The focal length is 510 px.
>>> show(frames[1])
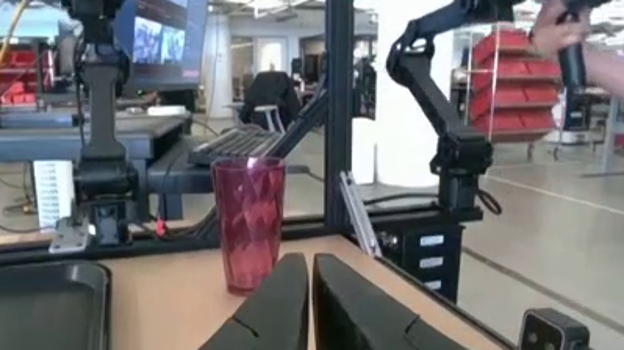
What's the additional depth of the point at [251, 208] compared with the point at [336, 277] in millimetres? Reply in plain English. Measured from the camera, the point at [251, 208] sits behind the point at [336, 277] by 448 millimeters.
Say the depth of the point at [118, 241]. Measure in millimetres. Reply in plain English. Along the camera's viewing axis, the point at [118, 241] is 668 millimeters out.
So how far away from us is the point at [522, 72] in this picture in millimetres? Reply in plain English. The camera is separated from the point at [522, 72] by 4832 millimeters.
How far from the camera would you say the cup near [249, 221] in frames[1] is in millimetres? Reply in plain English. The camera sees the cup near [249, 221] in frames[1] at a depth of 541 millimeters.
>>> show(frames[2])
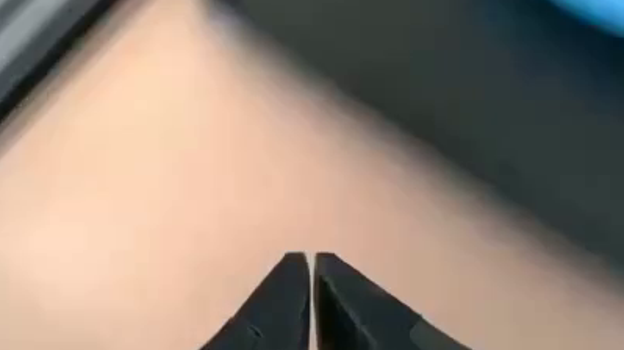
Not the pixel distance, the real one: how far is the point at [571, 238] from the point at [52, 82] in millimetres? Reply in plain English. The vector from the point at [571, 238] to the point at [52, 82] has a length of 303 millimeters.
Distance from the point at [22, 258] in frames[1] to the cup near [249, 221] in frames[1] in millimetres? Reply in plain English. The distance of the cup near [249, 221] in frames[1] from the point at [22, 258] in frames[1] is about 306 millimeters.
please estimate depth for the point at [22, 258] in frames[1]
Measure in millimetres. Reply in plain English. The camera depth at the point at [22, 258] in frames[1] is 600 millimeters.
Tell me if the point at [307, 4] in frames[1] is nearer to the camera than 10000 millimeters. Yep
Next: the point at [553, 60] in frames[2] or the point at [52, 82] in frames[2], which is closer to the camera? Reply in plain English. Of the two, the point at [553, 60] in frames[2] and the point at [52, 82] in frames[2], the one nearest the camera is the point at [553, 60] in frames[2].
